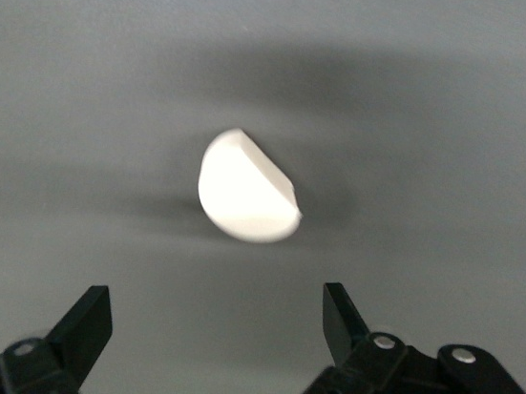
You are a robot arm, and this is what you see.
> Forward gap along the approach axis between gripper tips and the spot near (248, 189)?
43 millimeters
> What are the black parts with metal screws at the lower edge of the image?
They are the fingers of the gripper.
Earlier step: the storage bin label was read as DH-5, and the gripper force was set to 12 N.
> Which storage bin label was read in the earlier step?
DH-5
> How far should you strafe to line up with the spot near (248, 189)?
Right: 14 millimeters
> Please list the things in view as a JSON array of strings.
["smooth white rounded object", "black gripper fingers", "grey surface"]
> In the gripper's frame of reference, is the spot near (248, 189) up or down from the jaws' axis, and how much?
Up: 48 millimeters
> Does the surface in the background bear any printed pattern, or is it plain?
The surface is plain, with no printed pattern and only soft shadows across it.
